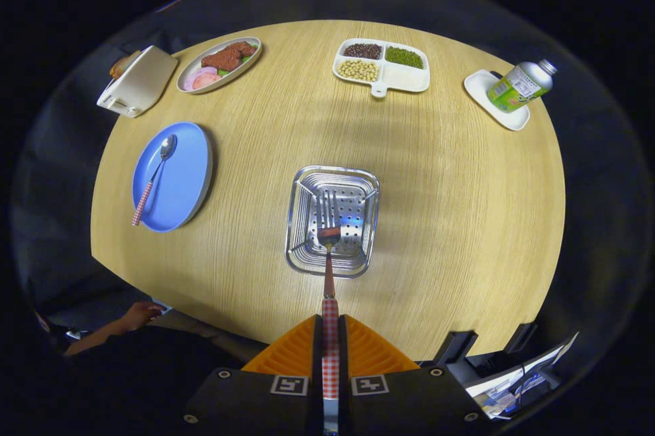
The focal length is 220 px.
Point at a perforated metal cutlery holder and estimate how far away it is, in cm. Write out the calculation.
Pixel: (306, 180)
Edge pixels: (288, 217), (376, 226)
Size in the image = √((376 - 288)² + (226 - 217)²) = 88 px
True size ≈ 10.9 cm
Distance = focal length × true size / size in the image = 220 × 10.9 / 88 = 27.2 cm
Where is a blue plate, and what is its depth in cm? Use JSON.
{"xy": [184, 180], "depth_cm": 28.3}
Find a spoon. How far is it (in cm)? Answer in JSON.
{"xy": [153, 177], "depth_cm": 28.2}
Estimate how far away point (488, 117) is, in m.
0.233
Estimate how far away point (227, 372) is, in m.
0.062
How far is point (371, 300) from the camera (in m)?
0.264
